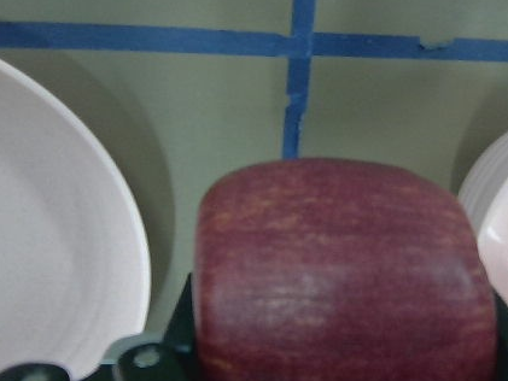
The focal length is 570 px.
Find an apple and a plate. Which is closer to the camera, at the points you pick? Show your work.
Apple: at (345, 298), depth ≈ 11.4 cm
Plate: at (25, 265), depth ≈ 23.5 cm
Comparison: 11.4 < 23.5
Answer: apple
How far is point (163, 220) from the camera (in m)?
0.25
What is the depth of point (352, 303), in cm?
11.4
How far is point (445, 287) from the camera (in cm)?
12.0
